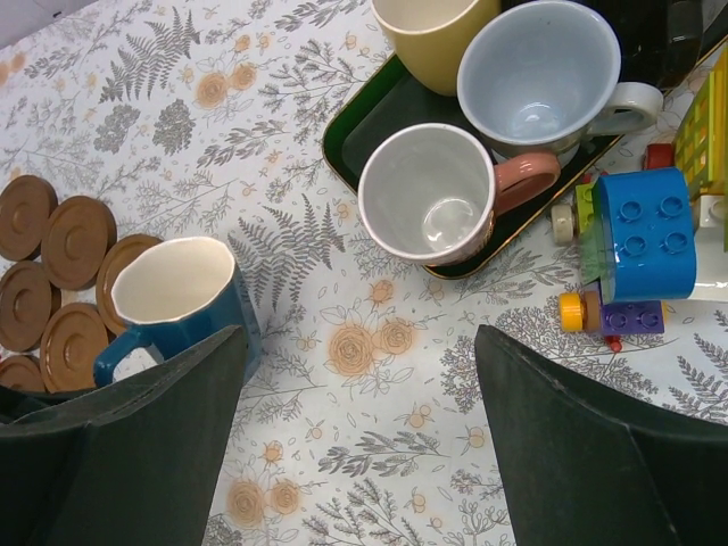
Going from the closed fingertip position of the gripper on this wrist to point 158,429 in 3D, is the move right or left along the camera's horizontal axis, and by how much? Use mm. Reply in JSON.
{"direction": "left", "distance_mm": 39}

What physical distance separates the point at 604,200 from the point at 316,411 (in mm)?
276

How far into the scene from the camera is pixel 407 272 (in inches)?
14.47

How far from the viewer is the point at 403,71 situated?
38.0 cm

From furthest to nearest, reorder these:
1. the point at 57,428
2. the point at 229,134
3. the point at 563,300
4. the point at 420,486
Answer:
the point at 229,134 → the point at 420,486 → the point at 563,300 → the point at 57,428

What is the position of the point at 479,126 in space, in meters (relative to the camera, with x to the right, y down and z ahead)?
(0.067, -0.087, 0.258)

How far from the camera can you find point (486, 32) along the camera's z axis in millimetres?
261

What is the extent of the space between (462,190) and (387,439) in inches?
8.01

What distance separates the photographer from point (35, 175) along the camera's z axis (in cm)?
55.4

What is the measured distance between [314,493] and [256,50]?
1.400 feet

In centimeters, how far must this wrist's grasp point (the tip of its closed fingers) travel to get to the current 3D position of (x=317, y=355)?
24.7

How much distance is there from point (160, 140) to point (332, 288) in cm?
27.1

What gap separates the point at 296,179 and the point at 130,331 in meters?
0.20

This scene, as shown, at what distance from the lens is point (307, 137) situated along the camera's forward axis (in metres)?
0.42

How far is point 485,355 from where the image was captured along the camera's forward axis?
13.9 cm

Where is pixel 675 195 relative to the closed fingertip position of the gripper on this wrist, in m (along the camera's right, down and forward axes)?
(0.137, -0.055, 0.043)

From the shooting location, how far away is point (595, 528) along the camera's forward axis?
0.07 m

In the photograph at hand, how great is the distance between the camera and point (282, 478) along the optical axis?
387mm

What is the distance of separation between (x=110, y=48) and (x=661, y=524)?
2.197 feet

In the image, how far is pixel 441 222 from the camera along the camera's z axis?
0.35 m

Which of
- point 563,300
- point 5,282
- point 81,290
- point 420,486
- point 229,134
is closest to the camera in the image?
point 563,300

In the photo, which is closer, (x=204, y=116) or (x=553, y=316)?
(x=553, y=316)

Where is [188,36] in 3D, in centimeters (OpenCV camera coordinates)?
(-19.6, -26.8, 49.2)

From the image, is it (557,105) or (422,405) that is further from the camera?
(422,405)

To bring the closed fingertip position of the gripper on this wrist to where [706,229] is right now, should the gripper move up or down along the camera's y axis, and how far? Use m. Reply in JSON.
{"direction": "up", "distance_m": 0.042}

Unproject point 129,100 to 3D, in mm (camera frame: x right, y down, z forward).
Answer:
(-274, -206, 514)

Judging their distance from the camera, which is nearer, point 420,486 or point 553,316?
point 553,316
